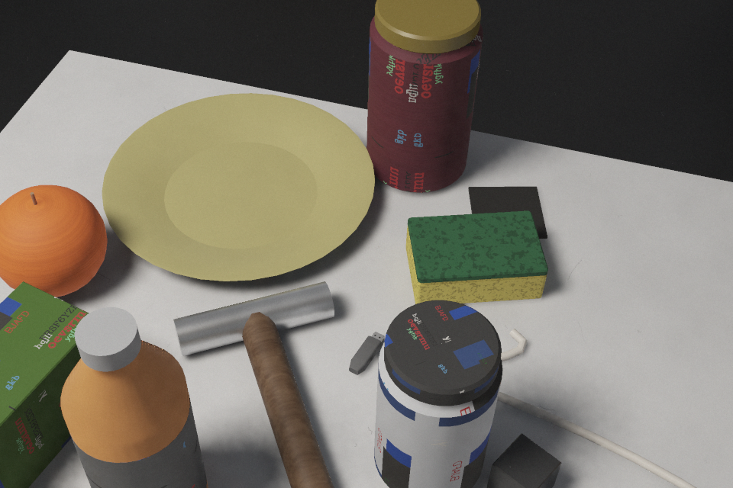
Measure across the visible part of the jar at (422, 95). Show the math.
True span ≈ 8.2 cm
Endpoints: (368, 94), (474, 97)
Apparent span = √((474 - 368)² + (97 - 94)²) = 106 px
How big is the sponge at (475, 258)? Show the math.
True span ≈ 9.8 cm
Endpoints: (408, 262), (543, 254)
Apparent span = √((543 - 408)² + (262 - 254)²) = 135 px
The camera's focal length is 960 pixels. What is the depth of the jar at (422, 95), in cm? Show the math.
Distance = focal length · true span / apparent span = 960 · 8.2 / 106 = 74.3 cm
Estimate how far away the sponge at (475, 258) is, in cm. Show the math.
Distance = focal length · true span / apparent span = 960 · 9.8 / 135 = 69.7 cm
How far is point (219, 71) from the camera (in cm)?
220.7
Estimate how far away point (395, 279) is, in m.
0.723
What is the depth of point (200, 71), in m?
2.205
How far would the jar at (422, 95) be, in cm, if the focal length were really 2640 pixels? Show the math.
Distance = focal length · true span / apparent span = 2640 · 8.2 / 106 = 204.2 cm
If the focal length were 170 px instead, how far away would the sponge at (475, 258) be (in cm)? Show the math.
Distance = focal length · true span / apparent span = 170 · 9.8 / 135 = 12.3 cm
